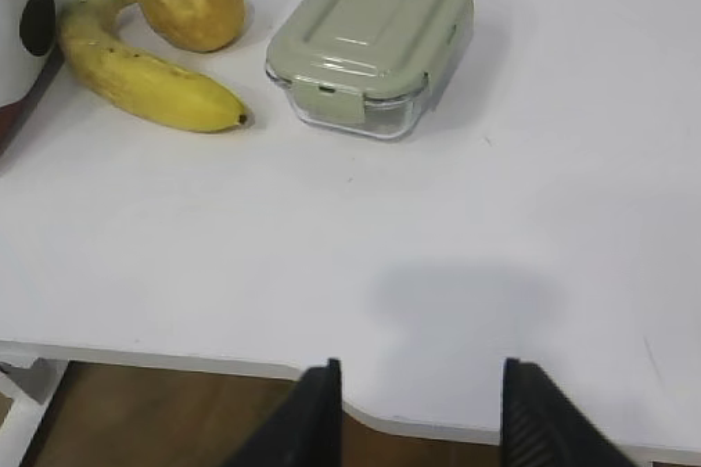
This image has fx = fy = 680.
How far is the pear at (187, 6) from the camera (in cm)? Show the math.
True span ≈ 7.4 cm
Endpoints: (139, 6), (247, 6)
Span in pixels = 247 - 139 = 108 px
Distance from the camera = focal length * true span / span in pixels = 680 * 7.4 / 108 = 46.6 cm
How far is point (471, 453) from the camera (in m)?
1.182
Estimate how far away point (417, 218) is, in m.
0.412
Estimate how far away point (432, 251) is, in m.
0.397
